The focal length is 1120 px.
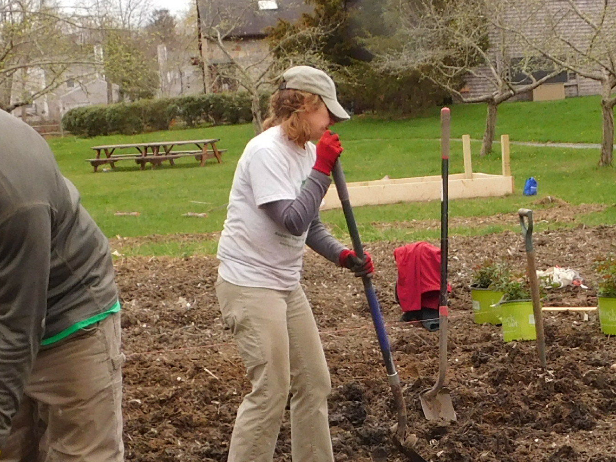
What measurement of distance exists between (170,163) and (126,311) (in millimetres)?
23374

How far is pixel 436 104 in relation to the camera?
41.8 metres

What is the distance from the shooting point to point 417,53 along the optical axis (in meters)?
32.6

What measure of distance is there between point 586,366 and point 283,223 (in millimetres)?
2865

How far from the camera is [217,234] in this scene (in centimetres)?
1585

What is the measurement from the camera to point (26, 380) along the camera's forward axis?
3.25 metres

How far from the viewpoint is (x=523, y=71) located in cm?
2801

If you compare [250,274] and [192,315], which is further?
[192,315]

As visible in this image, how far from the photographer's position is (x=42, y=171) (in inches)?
128

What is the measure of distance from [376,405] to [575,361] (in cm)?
138

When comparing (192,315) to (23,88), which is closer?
(192,315)

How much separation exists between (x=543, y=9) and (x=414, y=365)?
20.5 metres

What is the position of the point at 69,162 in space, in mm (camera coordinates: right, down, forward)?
(-7429, -2109, 36124)

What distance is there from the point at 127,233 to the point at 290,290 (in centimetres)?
1216

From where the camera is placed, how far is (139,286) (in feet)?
34.7

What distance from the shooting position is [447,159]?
5.88m

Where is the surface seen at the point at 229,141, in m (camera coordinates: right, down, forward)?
(-2.62, -2.97, 38.39)

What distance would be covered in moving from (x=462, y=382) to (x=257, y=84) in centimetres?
3057

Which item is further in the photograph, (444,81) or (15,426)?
(444,81)

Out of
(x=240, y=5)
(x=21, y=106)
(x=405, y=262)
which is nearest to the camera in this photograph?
(x=405, y=262)

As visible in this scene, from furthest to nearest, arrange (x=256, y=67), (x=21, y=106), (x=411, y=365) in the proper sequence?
(x=256, y=67) → (x=21, y=106) → (x=411, y=365)

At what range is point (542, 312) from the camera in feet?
24.4

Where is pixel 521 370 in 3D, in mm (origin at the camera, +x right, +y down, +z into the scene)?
(1305, 848, 6734)
